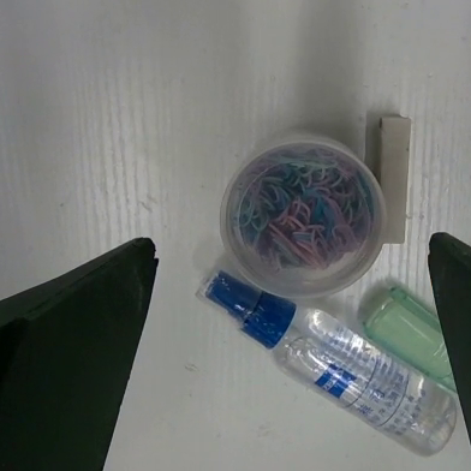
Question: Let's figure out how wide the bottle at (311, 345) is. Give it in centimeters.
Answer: 3.1 cm, roughly.

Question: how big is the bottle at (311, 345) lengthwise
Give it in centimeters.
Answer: 13.6 cm end to end.

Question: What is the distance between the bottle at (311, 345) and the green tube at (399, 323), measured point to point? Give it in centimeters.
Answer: 4.3 cm

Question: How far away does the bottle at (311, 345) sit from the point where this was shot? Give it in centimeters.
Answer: Close to 20.9 cm.

